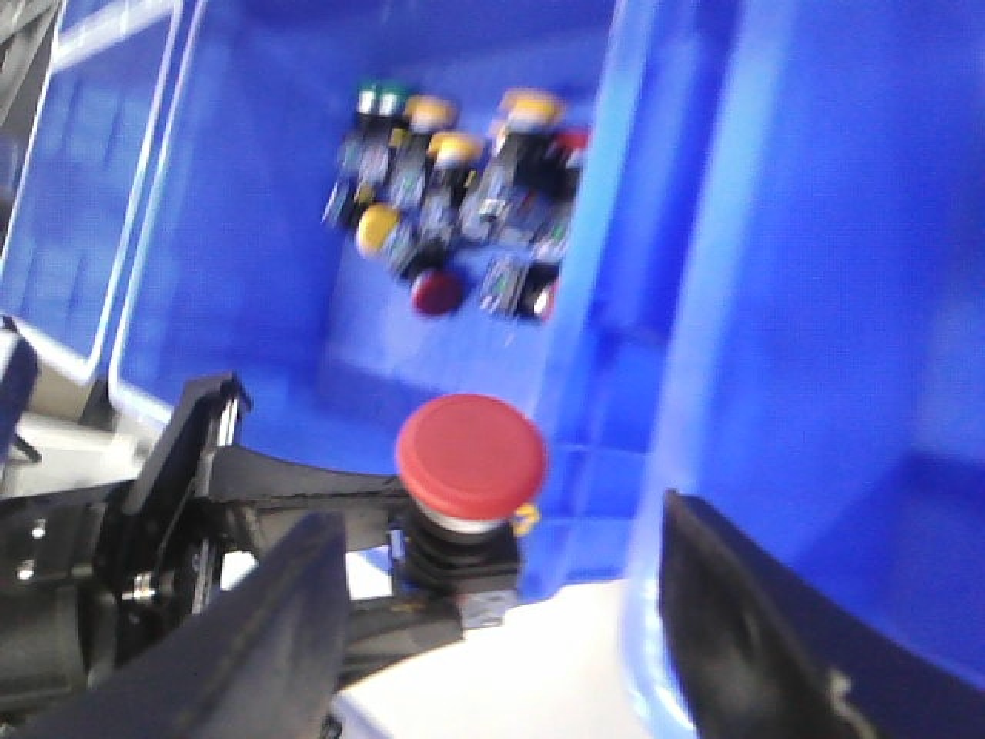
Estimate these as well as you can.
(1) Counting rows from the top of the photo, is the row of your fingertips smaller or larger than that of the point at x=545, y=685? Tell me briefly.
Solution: The row number is smaller for the fingertips.
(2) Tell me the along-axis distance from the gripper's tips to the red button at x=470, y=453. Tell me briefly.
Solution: It's 6.9 centimeters.
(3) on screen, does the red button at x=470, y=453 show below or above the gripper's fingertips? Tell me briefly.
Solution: The red button at x=470, y=453 appears above the gripper's fingertips in the 2D image.
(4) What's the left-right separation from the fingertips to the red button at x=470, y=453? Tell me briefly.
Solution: 0.7 centimeters left, approximately.
